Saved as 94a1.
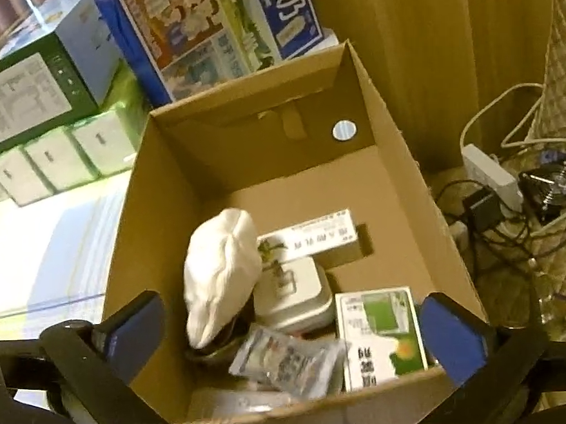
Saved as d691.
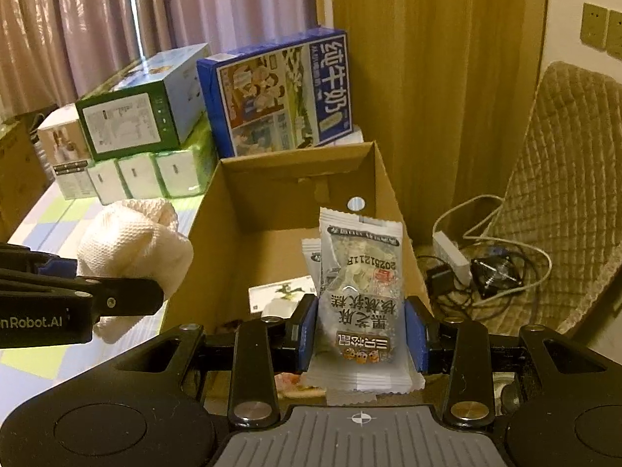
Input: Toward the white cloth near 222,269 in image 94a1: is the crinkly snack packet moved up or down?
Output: Up.
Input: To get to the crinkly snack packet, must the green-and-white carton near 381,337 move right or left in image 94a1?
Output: Left.
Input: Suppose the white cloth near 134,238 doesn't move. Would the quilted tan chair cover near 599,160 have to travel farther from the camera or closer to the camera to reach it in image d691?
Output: Closer.
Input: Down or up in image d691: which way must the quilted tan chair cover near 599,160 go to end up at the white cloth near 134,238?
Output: Down.
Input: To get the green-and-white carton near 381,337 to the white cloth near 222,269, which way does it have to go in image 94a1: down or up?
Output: Up.
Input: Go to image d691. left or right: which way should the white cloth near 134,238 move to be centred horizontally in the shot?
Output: Right.
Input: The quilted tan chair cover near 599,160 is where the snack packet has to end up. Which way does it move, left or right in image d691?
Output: Right.
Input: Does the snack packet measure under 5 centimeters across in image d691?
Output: Yep.
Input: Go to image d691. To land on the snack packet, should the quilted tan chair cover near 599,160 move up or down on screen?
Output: Down.
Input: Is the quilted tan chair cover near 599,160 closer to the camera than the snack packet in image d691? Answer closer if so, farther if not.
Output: Farther.
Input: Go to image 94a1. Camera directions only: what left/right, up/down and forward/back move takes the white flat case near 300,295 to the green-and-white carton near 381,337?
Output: 5 centimeters right, then 2 centimeters down, then 5 centimeters back.
